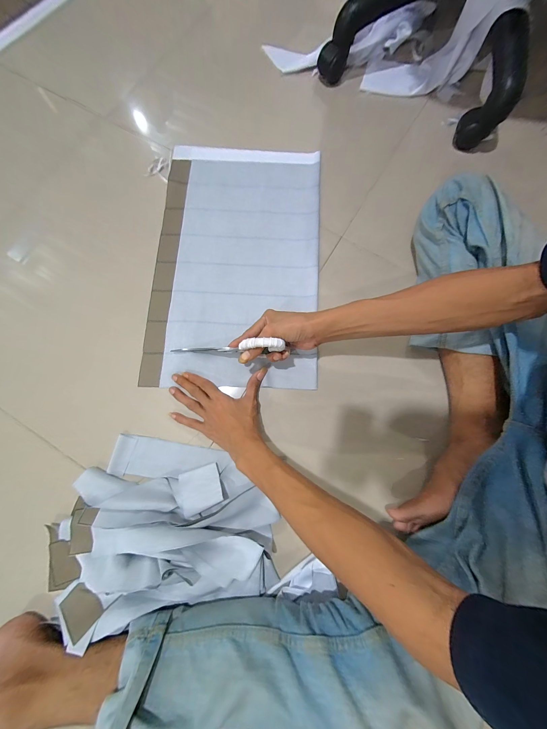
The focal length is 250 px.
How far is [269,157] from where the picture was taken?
1.720ft

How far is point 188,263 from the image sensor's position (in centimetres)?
47.6

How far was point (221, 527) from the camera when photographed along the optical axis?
381mm

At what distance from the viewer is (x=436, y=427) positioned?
41.5 cm

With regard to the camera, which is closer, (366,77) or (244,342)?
(244,342)

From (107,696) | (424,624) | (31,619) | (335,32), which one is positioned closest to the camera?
(424,624)

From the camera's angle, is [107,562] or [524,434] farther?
[107,562]

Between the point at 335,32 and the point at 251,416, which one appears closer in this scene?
the point at 251,416

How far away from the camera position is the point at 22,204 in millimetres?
721

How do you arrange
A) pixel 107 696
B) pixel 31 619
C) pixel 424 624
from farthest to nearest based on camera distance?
1. pixel 31 619
2. pixel 107 696
3. pixel 424 624

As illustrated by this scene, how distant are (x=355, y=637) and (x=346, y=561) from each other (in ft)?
0.458

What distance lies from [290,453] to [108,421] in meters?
0.313

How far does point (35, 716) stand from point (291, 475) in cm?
40.9

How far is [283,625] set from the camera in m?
0.301

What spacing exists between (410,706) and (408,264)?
58.1 centimetres

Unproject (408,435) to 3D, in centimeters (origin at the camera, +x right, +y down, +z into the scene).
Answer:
(22.6, 11.9, 41.6)

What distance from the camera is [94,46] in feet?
2.562

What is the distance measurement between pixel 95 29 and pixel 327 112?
809 mm

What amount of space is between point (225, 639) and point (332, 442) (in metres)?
0.280

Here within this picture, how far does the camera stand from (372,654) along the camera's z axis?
0.850 ft

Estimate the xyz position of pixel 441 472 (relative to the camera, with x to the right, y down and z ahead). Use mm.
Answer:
(249, 160, 367)

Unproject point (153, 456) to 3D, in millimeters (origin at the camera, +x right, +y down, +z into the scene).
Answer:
(-198, 153, 410)

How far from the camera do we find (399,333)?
0.353 m
